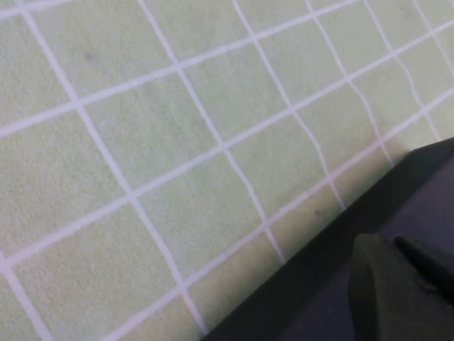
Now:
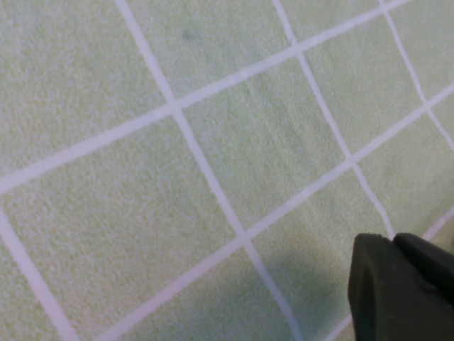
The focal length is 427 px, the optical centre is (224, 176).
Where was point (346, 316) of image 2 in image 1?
[215, 257]
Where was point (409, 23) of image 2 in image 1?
[276, 48]
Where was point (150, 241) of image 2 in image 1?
[57, 194]
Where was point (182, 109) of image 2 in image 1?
[83, 106]
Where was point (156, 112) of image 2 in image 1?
[63, 107]
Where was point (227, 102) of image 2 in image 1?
[120, 102]
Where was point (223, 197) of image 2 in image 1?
[115, 167]
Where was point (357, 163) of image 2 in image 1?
[227, 148]
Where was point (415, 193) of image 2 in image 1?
[278, 172]
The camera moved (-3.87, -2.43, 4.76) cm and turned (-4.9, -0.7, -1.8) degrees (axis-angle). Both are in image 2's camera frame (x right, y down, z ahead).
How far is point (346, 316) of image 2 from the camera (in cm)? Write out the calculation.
Match in image 1: (215, 257)
Lens distortion: small
Without the rotation = (215, 257) rotated by (4.9, 0.7, 1.8) degrees = (218, 219)
Shift in x = 218 - 346 = -128 px
Pixels from centre = 218 - 224 = -6 px
Depth = (focal length * move right - pixels from centre * move ahead) / shift = (427 * (-3.87) - (-6) * 4.76) / (-128) = (-1652.49 - (-28.56)) / (-128) = -1623.93 / (-128) = 12.7 cm
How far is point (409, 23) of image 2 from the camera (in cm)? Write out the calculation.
Match in image 1: (276, 48)
Lens distortion: small
Without the rotation = (276, 48) rotated by (4.9, 0.7, 1.8) degrees = (288, 9)
Shift in x = 288 - 409 = -121 px
Pixels from centre = 288 - 224 = 64 px
Depth = (focal length * move right - pixels from centre * move ahead) / shift = (427 * (-3.87) - 64 * 4.76) / (-121) = (-1652.49 - 304.64) / (-121) = -1957.13 / (-121) = 16.2 cm
